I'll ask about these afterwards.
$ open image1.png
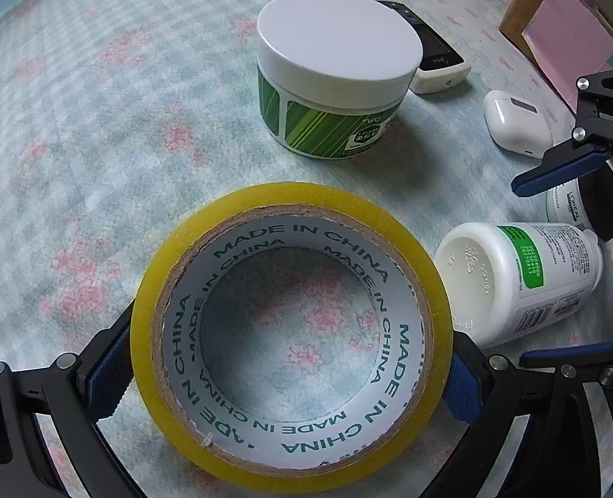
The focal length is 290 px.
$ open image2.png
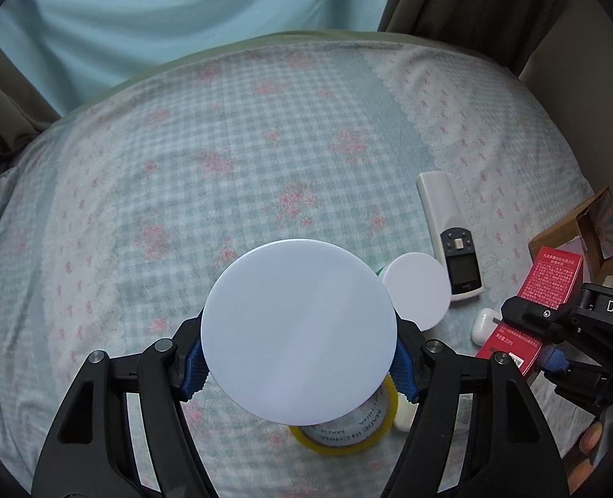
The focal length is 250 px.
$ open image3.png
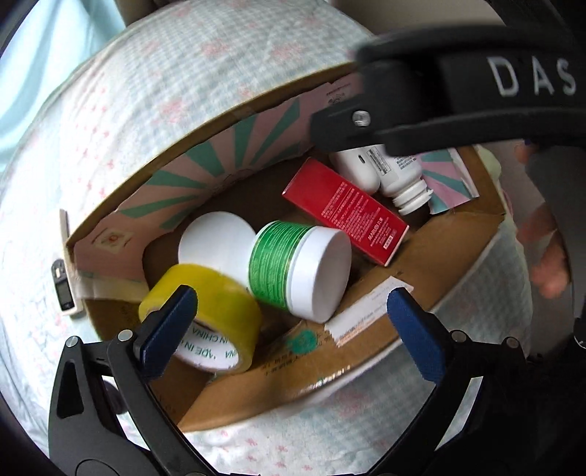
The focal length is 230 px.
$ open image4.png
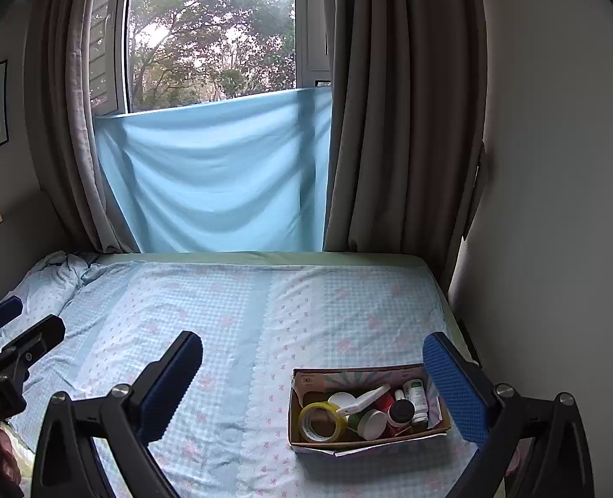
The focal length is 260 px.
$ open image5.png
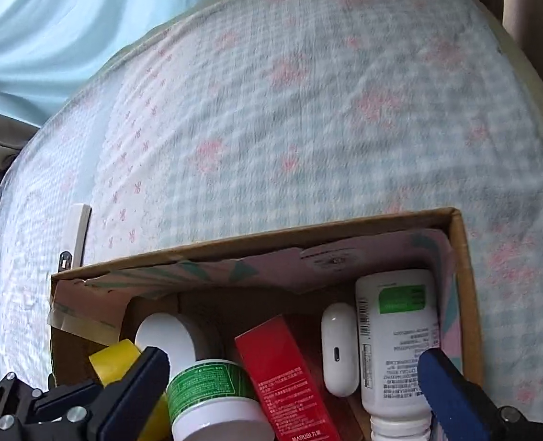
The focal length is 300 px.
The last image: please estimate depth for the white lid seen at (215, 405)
~14.7 centimetres
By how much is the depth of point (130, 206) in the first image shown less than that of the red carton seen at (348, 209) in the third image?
6.1 centimetres
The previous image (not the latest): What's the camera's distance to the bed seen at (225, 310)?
~78.9 centimetres
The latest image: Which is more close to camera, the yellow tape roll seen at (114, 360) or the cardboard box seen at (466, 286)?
the cardboard box
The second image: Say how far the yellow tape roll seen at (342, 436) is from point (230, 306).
~17.9 centimetres
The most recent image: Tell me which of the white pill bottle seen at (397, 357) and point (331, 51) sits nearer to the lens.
the white pill bottle seen at (397, 357)
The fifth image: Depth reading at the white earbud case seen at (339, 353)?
~15.0 centimetres
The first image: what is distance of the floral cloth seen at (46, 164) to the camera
~11.2 centimetres
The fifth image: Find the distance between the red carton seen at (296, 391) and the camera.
~15.4 centimetres
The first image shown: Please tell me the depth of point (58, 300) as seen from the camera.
~10.0 centimetres
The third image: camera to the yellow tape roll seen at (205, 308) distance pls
~12.8 centimetres
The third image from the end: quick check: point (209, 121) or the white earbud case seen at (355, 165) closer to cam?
point (209, 121)
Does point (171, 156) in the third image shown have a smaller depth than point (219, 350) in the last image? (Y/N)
Y
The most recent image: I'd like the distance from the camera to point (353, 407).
~16.0 centimetres
